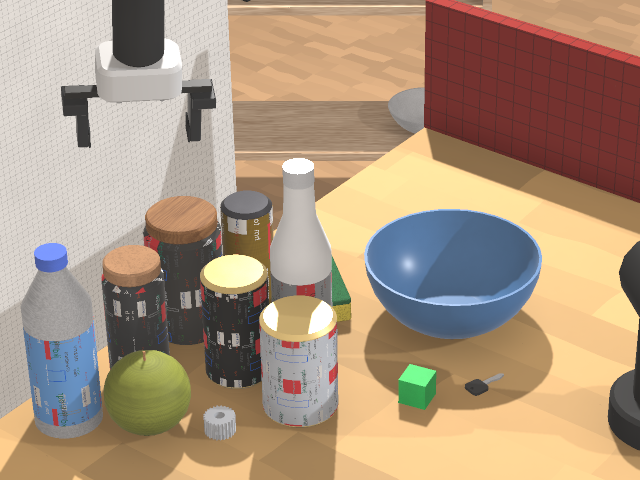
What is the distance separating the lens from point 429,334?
6.303 ft

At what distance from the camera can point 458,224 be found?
2025mm

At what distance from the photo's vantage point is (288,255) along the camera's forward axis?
5.973ft

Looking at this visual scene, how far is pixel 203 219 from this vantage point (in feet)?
6.209

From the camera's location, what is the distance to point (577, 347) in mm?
1934

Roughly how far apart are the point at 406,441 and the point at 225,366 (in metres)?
0.197

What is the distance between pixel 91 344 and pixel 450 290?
42.3 centimetres

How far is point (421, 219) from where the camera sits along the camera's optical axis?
2019 millimetres

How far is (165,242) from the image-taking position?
1.882 metres

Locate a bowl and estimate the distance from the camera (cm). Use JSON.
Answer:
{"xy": [452, 271], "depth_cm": 202.8}

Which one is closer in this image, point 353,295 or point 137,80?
point 137,80

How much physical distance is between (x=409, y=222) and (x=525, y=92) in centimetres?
29.7

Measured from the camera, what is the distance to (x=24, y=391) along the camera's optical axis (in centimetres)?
238.7

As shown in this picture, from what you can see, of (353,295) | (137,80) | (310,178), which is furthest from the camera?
(353,295)

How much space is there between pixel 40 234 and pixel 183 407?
57.8 centimetres

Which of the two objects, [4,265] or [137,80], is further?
[4,265]

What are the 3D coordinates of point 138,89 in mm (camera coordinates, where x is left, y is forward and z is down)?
(142, 1487, -118)

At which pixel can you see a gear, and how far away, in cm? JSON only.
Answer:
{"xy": [219, 422], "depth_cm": 181.0}

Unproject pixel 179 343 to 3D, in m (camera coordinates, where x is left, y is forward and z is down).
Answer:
(0.144, 1.942, 0.106)
